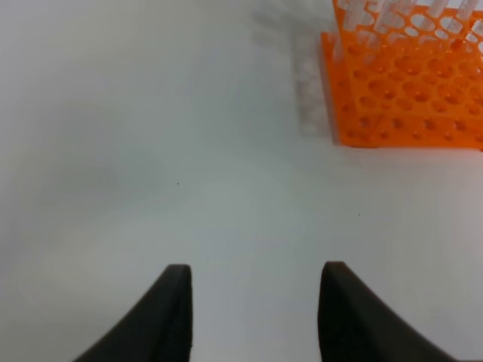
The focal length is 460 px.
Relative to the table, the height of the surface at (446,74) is fifty millimetres.
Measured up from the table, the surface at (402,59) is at fifty-six millimetres.
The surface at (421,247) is zero millimetres above the table.
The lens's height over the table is three hundred fifty-nine millimetres.
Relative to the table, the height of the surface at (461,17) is sixty-two millimetres.
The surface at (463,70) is forty-seven millimetres above the table.
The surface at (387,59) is fifty-nine millimetres above the table.
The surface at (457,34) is forty-nine millimetres above the table.
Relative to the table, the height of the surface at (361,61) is fifty-seven millimetres.
